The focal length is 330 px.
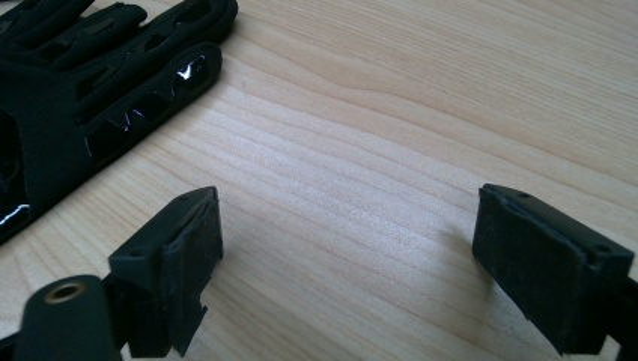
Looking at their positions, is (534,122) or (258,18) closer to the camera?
(534,122)

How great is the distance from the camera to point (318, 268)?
10.1cm

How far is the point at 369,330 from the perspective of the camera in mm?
93

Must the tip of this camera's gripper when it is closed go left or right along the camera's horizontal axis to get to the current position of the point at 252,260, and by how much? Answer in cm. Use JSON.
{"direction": "left", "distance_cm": 3.0}

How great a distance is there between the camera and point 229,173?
0.117m

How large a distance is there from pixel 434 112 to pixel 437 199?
0.129 feet

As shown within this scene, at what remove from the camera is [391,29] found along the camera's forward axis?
15.6 centimetres

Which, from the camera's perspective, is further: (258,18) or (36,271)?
(258,18)

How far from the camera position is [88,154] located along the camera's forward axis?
0.112 metres

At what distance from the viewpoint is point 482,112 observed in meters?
0.131

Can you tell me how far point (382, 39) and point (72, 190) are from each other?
14.0 cm

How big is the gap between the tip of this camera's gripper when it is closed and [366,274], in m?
0.024

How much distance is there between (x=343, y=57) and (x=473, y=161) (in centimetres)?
7.1

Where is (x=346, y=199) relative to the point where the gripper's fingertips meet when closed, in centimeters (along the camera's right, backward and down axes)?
(0.1, 0.0, -0.2)

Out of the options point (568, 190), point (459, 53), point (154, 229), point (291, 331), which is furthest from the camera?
point (459, 53)

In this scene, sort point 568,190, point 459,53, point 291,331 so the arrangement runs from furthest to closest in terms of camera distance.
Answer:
point 459,53 > point 568,190 > point 291,331

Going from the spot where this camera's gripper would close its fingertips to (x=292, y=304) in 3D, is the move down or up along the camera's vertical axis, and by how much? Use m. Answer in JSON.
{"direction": "down", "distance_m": 0.028}

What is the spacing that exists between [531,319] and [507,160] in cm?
6.6

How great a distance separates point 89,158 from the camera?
112 millimetres

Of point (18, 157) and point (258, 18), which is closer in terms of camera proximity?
point (18, 157)

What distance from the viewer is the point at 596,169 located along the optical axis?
0.388 ft

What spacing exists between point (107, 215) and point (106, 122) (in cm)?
3.4

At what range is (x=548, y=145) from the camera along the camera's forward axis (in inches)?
4.86

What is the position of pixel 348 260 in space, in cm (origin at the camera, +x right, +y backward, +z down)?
(1.0, -10.2, 2.5)

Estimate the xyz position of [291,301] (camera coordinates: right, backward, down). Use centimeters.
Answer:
(-0.8, -9.6, 3.6)

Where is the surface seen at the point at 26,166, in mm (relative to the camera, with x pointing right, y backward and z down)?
(-97, -108, -5)
